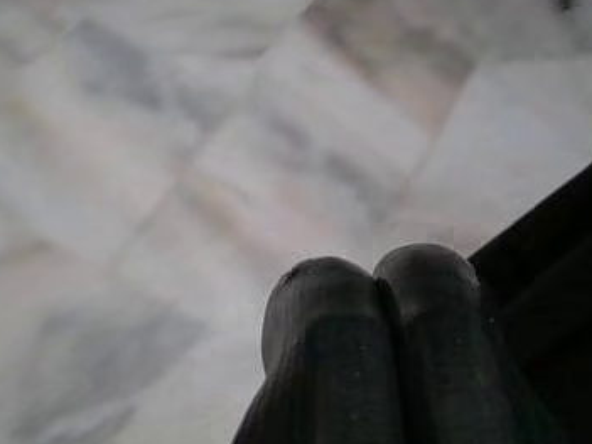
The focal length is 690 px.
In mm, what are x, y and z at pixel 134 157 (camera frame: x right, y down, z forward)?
(-207, -82, 891)

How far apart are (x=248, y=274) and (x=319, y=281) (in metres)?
0.776

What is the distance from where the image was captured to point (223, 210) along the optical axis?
0.889 metres

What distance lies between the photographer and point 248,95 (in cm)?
99.9

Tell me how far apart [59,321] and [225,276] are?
19.8 cm

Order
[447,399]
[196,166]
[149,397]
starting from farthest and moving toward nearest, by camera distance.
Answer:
[196,166]
[149,397]
[447,399]

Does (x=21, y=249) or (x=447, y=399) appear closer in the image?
(x=447, y=399)

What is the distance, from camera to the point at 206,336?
802mm

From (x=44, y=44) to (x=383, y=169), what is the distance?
1.638 ft

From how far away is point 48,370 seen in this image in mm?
738

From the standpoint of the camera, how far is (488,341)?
6.8 centimetres

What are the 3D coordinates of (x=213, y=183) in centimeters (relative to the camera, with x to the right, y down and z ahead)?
(-10.7, -5.0, 90.5)

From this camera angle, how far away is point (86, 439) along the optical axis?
708 millimetres

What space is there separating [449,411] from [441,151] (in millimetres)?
1027

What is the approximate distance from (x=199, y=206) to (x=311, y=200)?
0.504ft

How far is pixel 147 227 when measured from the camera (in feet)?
2.785

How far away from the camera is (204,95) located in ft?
3.198

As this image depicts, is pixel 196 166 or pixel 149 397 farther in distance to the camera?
pixel 196 166

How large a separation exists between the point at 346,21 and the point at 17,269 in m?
0.669

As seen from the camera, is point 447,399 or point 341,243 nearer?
point 447,399

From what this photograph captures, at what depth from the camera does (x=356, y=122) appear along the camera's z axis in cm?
103.3

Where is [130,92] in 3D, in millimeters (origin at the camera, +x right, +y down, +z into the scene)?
(-223, -175, 941)

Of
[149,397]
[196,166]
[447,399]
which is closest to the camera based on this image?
[447,399]
